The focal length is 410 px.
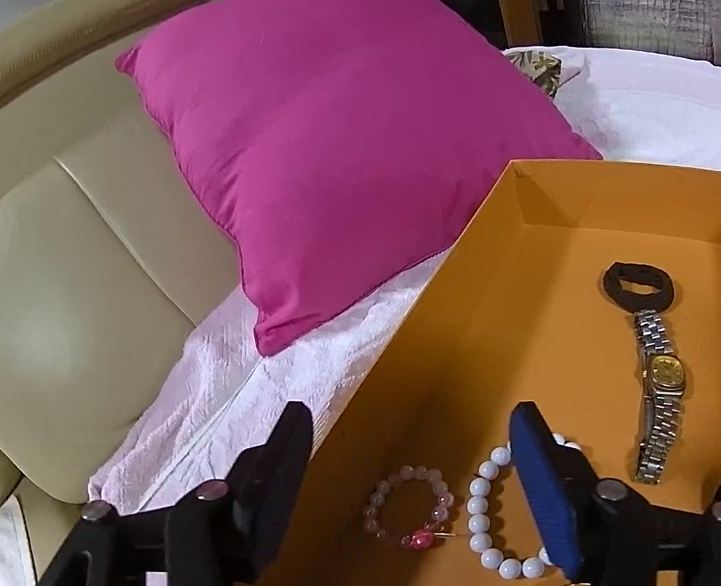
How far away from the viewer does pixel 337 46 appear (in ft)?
0.975

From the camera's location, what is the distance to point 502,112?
1.079 feet

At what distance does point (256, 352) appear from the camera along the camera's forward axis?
31.9cm

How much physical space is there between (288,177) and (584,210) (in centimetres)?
22.4

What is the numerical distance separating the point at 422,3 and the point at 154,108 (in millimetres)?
292

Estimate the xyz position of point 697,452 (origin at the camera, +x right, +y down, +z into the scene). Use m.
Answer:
(0.157, 0.076, 0.136)

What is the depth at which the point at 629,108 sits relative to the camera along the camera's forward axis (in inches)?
16.11

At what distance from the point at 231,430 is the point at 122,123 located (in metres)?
0.329

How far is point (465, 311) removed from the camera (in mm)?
250

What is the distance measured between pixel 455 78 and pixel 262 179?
0.622ft

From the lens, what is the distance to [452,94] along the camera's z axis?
31.3cm

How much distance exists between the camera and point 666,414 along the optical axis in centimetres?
15.3

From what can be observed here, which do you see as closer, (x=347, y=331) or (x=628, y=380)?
(x=628, y=380)

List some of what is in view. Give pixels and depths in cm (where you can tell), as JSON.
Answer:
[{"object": "watch", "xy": [660, 381], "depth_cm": 16.3}, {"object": "bed", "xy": [711, 126], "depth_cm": 34.5}, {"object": "pillow", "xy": [341, 126], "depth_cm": 27.8}, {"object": "hair tie", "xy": [637, 284]}]

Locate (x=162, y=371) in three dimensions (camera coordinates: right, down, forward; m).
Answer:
(-0.170, 0.064, 0.318)

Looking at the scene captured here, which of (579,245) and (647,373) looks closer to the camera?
(647,373)

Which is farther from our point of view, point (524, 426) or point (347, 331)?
point (347, 331)

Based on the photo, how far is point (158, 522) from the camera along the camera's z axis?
0.069 metres
